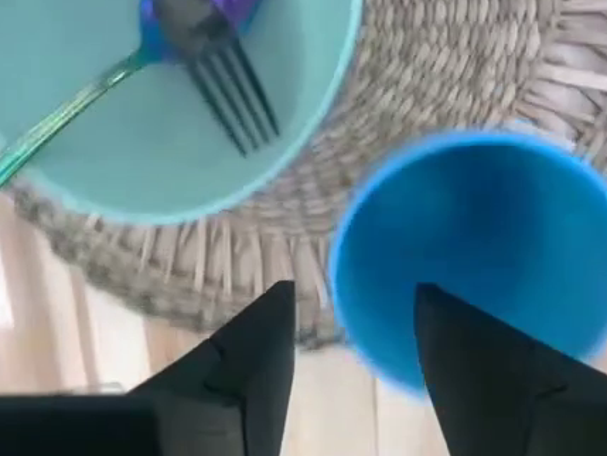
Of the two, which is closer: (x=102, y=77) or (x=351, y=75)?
(x=102, y=77)

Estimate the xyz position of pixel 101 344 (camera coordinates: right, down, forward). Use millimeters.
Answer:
(-117, 68, 268)

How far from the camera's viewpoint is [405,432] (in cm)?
24.5

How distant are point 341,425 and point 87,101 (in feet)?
0.665

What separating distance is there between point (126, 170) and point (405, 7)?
0.134 meters

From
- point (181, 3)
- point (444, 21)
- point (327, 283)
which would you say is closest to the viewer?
point (181, 3)

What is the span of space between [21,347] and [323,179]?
21.3 centimetres

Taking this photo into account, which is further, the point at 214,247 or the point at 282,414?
the point at 214,247

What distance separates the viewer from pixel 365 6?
19.8 cm

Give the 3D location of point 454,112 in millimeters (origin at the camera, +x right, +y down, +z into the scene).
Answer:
(67, -51, 201)

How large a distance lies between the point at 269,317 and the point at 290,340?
14mm

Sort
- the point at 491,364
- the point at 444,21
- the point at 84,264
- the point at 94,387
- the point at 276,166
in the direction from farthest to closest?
the point at 94,387 → the point at 84,264 → the point at 444,21 → the point at 276,166 → the point at 491,364

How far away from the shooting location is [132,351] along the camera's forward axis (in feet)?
0.870

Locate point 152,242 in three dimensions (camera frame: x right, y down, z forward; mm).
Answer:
(-80, 8, 245)

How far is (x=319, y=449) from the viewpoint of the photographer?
0.846 ft

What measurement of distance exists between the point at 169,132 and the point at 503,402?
0.529ft

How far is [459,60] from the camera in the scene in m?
0.196

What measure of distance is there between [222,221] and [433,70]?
0.405 feet

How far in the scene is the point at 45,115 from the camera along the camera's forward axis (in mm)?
174

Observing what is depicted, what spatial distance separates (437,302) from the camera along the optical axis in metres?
0.093

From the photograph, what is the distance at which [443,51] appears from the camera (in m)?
0.196

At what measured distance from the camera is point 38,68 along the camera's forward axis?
0.177 meters

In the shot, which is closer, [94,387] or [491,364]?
[491,364]
